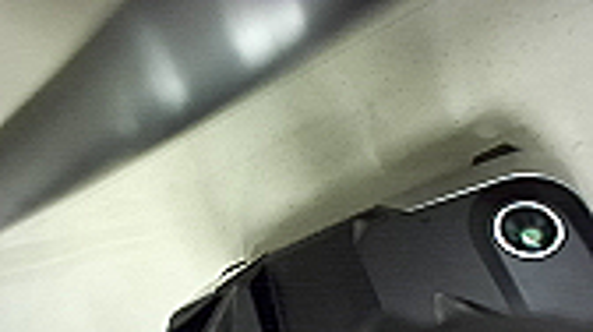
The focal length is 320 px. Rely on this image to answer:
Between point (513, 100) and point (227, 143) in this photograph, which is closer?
point (513, 100)

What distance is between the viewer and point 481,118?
587 millimetres

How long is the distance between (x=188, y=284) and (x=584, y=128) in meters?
0.999

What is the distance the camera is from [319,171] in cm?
74.1

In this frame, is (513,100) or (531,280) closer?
(531,280)

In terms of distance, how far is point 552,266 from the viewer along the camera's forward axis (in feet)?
0.994

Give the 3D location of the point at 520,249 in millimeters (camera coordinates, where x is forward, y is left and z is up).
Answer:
(313, -221, -82)

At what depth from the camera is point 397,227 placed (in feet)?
1.255

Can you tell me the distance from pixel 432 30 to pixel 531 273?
1.622 feet

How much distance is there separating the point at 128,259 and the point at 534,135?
120.1 centimetres

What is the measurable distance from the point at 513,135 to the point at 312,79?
422 mm

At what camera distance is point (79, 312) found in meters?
1.283

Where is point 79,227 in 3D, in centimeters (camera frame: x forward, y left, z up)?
(126.4, 85.8, -24.6)

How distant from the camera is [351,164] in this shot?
2.311 ft

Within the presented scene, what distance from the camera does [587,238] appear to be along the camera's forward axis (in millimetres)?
292

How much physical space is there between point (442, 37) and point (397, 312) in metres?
0.519

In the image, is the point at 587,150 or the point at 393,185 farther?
the point at 393,185

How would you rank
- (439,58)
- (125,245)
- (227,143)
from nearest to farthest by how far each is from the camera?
(439,58) → (227,143) → (125,245)

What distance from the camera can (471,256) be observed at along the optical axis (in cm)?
33.8

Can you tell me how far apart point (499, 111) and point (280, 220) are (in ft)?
1.691

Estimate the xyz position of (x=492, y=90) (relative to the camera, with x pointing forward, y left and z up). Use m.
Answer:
(0.580, -0.358, 0.138)

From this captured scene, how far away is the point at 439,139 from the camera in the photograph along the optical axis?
62.2cm

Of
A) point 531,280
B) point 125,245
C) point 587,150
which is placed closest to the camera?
point 531,280
